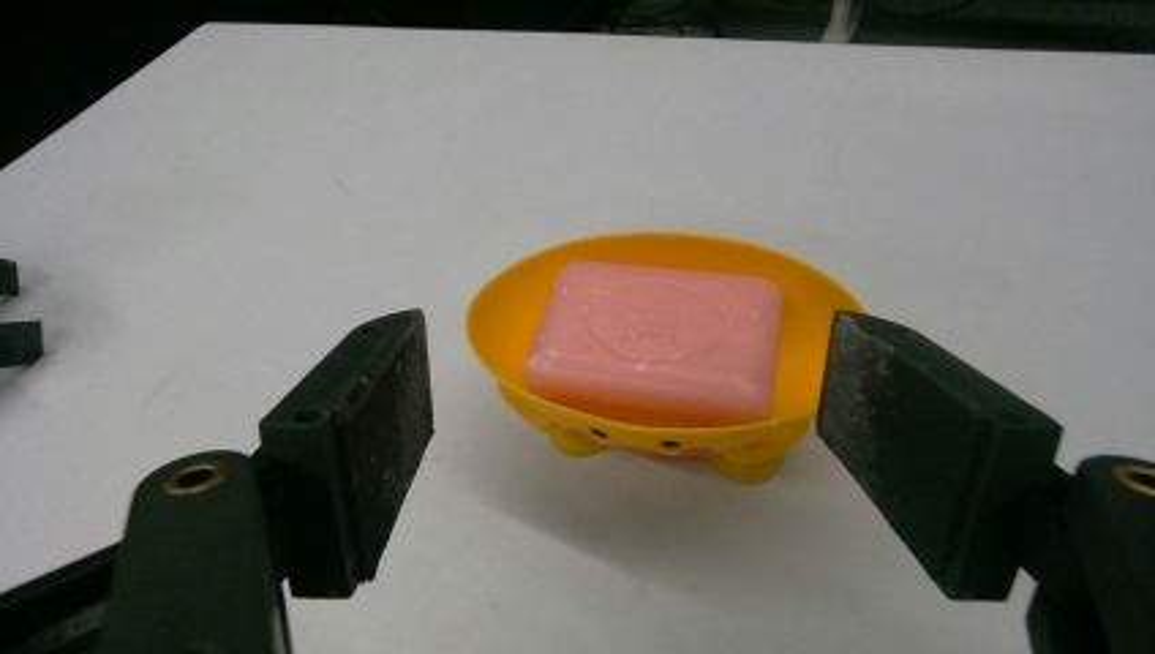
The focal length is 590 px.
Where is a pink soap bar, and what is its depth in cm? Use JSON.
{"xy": [655, 341], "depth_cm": 18.2}
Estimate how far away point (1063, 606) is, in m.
0.063
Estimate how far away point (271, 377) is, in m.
0.280
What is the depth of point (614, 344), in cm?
18.3
